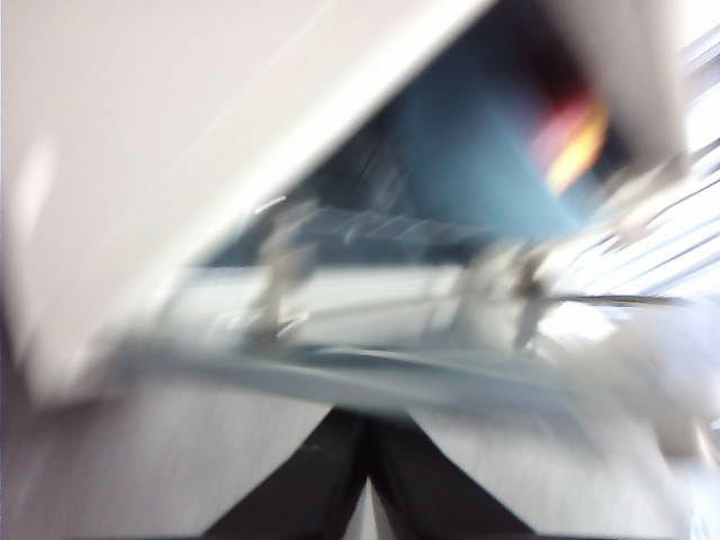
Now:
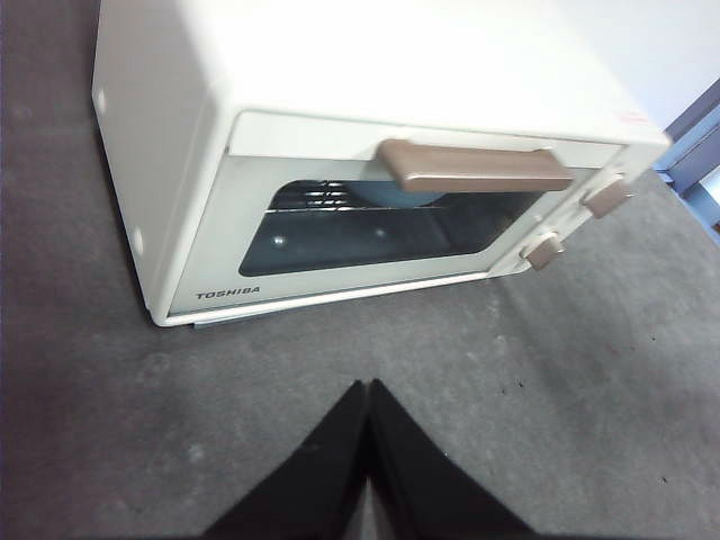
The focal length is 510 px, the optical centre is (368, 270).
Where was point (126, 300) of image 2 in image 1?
out of view
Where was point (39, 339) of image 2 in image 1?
out of view
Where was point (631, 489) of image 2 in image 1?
out of view
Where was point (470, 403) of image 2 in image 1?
hidden
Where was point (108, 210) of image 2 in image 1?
out of view
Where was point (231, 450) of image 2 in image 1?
out of view
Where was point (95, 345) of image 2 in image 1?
out of view
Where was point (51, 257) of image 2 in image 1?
out of view
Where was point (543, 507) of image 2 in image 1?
out of view
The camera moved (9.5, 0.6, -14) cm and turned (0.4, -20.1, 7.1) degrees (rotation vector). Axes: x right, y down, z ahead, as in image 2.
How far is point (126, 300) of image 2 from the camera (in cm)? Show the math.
Match in image 1: out of view, so can't triangulate
Depth by eye ≈ 34.4 cm
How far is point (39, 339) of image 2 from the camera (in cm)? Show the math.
Match in image 1: out of view, so can't triangulate
Depth by eye ≈ 30.6 cm
